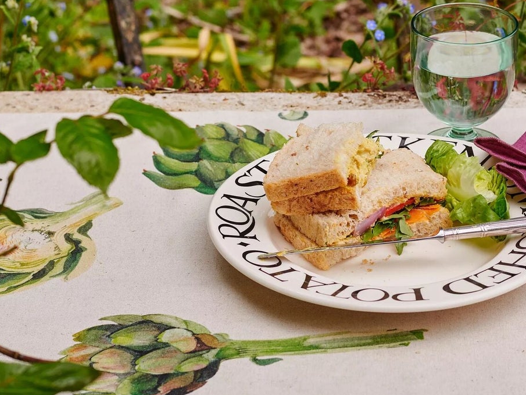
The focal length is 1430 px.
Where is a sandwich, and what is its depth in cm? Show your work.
Position in the image: (377, 213)
Opposite edges: (293, 245), (446, 182)
Span in the image = √((446 − 293)² + (245 − 182)²) = 165 px
Physical span ≈ 12.0 cm
Distance from the camera = focal length × physical span / span in the image = 1430 × 12.0 / 165 = 104.0 cm
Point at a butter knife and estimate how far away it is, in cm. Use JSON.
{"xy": [455, 233], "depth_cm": 101.1}
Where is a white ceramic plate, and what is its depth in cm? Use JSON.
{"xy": [380, 263], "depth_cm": 102.3}
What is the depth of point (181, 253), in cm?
106.3
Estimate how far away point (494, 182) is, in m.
1.059
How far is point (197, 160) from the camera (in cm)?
118.0
